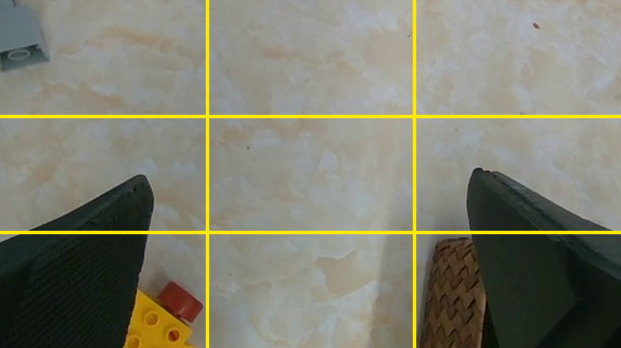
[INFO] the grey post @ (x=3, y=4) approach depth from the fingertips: 20.2 centimetres
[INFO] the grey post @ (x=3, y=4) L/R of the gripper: left
